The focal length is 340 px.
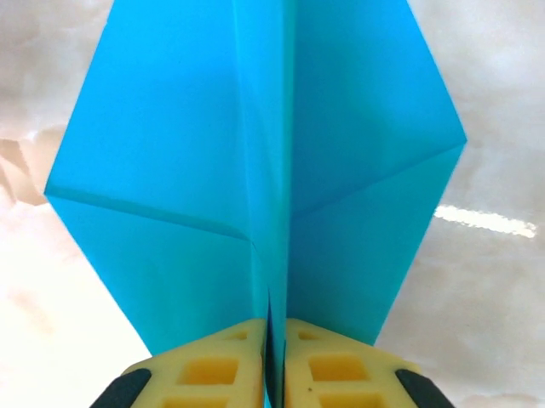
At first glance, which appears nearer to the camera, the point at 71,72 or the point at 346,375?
the point at 346,375

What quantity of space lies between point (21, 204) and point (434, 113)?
0.429ft

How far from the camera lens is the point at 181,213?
4.00 inches

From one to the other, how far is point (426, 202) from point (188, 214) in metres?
0.068

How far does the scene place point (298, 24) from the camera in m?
0.089

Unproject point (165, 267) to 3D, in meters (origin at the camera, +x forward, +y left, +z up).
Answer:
(0.104, 0.033, -0.019)

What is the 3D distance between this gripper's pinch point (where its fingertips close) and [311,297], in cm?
1.4

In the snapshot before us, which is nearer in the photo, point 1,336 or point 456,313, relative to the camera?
point 456,313

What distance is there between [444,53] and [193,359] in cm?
9.5

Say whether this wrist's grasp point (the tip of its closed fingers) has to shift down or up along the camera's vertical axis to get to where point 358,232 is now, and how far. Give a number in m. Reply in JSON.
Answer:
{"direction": "up", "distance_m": 0.028}

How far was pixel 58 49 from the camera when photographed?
102 millimetres

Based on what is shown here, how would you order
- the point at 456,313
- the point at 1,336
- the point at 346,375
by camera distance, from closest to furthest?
1. the point at 346,375
2. the point at 456,313
3. the point at 1,336

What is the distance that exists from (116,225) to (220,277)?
3.7 cm

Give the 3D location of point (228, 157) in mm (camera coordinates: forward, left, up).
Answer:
(98, 13, 15)

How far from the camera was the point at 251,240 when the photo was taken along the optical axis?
3.95 inches

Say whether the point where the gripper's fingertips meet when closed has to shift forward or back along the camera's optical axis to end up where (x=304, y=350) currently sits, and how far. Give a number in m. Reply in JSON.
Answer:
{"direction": "back", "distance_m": 0.023}

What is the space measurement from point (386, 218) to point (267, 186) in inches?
1.33

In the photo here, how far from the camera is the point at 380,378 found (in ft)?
0.198

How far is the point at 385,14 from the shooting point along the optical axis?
0.281ft

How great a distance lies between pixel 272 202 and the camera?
0.091 m

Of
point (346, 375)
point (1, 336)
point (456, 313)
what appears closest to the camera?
point (346, 375)

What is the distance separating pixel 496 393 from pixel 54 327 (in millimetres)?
140

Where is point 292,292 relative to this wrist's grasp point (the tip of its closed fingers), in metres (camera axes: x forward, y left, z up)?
(0.004, -0.005, 0.011)

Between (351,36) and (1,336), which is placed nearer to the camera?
(351,36)

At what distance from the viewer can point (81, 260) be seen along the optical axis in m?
0.110

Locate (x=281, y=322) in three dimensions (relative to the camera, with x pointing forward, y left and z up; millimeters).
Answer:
(82, -2, -28)

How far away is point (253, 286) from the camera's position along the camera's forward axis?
102 millimetres
